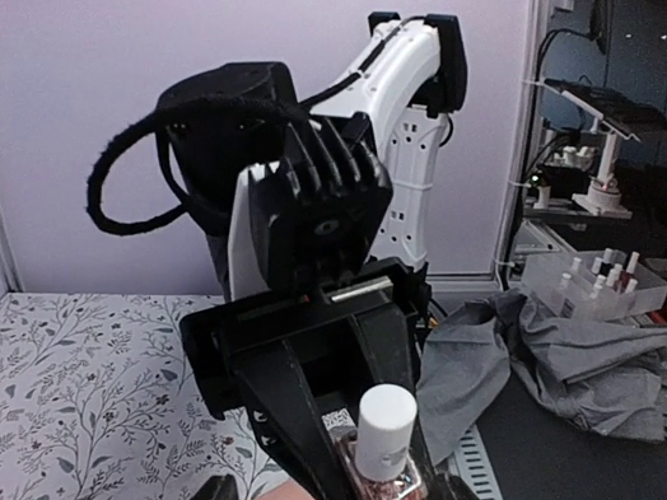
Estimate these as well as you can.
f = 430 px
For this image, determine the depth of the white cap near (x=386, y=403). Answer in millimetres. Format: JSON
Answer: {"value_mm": 113}
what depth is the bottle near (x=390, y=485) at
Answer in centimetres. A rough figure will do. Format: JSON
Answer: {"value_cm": 12}
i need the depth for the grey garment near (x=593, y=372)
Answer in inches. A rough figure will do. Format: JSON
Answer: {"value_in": 19}
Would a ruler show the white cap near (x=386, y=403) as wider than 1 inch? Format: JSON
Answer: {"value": false}
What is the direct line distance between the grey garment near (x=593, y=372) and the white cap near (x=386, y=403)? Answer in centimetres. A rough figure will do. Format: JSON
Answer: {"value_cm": 51}
